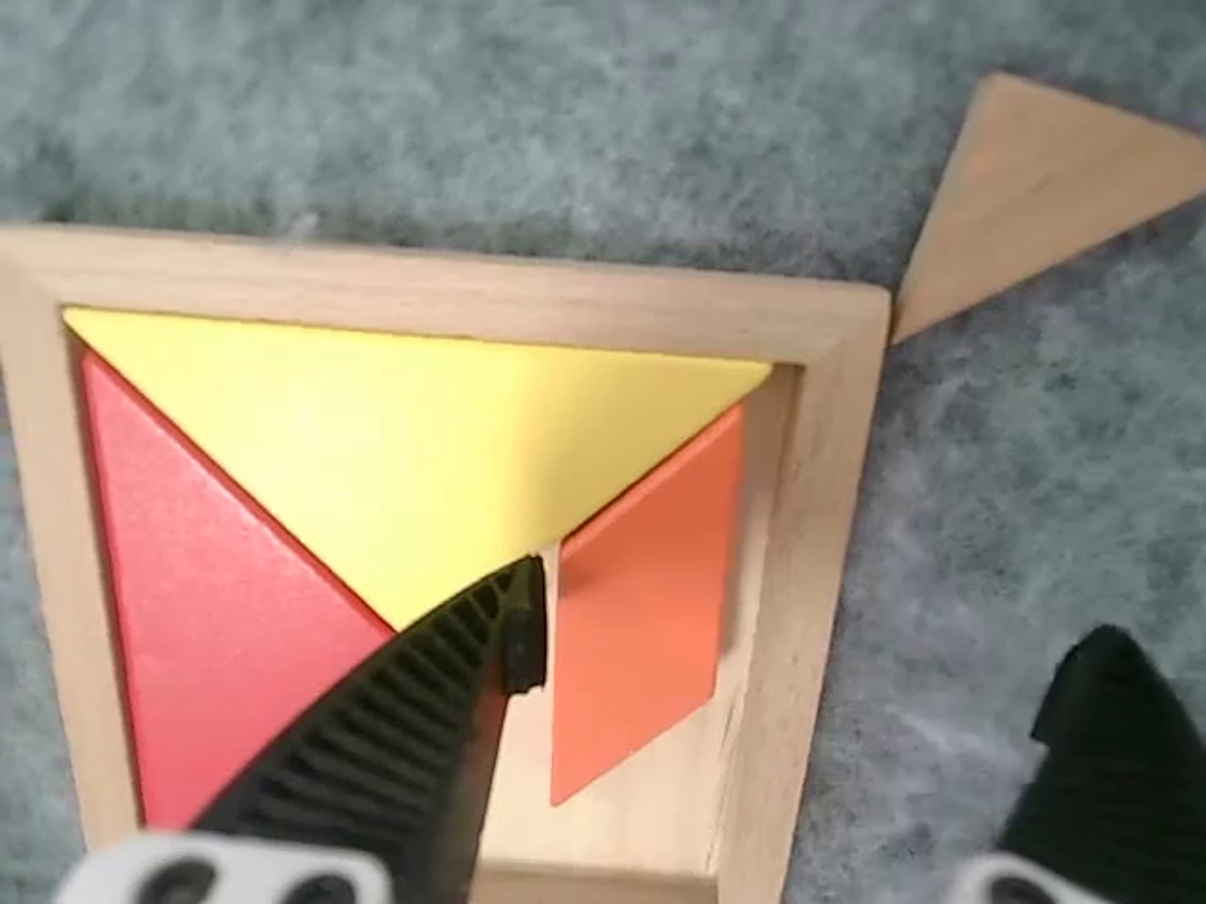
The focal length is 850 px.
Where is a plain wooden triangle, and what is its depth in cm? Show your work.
Position in the image: (1027, 187)
Endpoints: (976, 91), (1059, 262)
Span in pixels = √((1059 − 976)² + (262 − 91)²) = 190 px
Physical span ≈ 2.4 cm
Distance = focal length × physical span / span in pixels = 850 × 2.4 / 190 = 10.7 cm
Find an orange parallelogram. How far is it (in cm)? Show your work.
Position in the image: (641, 624)
Endpoints: (558, 593), (726, 612)
Span in pixels = √((726 − 558)² + (612 − 593)²) = 169 px
Physical span ≈ 2.6 cm
Distance = focal length × physical span / span in pixels = 850 × 2.6 / 169 = 13.1 cm
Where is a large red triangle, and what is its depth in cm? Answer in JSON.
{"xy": [208, 584], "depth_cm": 13.2}
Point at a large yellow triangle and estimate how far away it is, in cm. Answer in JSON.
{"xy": [415, 441], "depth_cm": 12.2}
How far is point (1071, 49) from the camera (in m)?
0.111
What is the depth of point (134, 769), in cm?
14.5
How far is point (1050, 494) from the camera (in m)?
0.131
